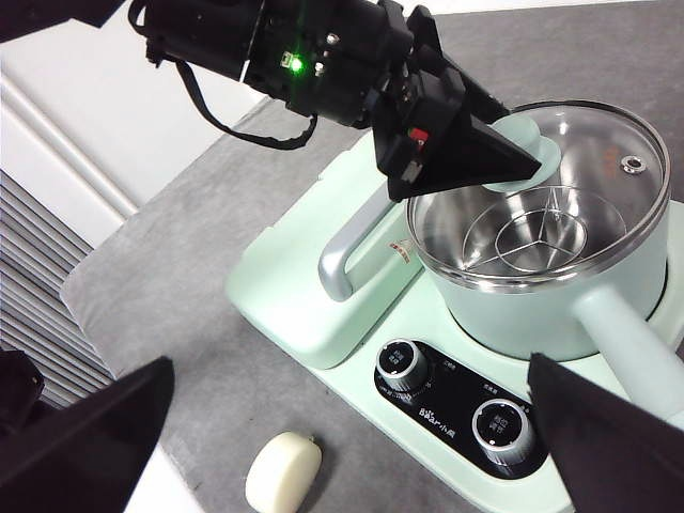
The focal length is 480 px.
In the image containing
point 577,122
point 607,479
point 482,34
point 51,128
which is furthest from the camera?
point 51,128

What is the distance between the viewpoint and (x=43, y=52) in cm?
120.1

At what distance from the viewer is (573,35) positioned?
2.109 feet

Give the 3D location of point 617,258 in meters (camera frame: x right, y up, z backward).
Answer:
(0.138, -0.002, -0.251)

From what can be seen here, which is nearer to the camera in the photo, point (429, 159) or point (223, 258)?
point (429, 159)

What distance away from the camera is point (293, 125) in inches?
32.63

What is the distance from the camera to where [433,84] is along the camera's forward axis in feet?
0.79

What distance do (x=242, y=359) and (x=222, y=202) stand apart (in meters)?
0.32

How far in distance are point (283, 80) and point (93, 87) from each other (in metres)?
1.29

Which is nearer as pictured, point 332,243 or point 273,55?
point 273,55

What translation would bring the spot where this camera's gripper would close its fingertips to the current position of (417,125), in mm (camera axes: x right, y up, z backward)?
(32, 94, -117)

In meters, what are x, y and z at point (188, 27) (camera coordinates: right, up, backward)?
(-0.077, 0.109, -0.231)

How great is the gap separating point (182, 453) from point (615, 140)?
45.3cm

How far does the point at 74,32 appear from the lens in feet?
4.03

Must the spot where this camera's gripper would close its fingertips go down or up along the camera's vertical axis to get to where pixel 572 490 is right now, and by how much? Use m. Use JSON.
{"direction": "down", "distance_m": 0.021}

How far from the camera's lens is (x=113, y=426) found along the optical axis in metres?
0.10

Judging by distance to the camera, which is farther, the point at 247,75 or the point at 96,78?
the point at 96,78

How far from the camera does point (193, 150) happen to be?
153.5cm

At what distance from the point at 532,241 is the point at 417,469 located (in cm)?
19.0

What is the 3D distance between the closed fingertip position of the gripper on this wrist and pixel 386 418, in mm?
235

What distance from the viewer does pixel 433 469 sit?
0.31m

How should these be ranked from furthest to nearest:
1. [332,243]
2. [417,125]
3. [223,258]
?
[223,258] → [332,243] → [417,125]

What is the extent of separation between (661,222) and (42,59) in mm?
1412

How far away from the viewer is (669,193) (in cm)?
26.2

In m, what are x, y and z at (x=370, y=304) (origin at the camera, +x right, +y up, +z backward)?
(0.016, -0.039, -0.387)

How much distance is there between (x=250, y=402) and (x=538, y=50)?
1.898ft

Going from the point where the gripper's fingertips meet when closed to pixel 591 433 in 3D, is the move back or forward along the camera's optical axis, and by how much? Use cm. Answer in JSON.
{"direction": "back", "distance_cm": 2.9}
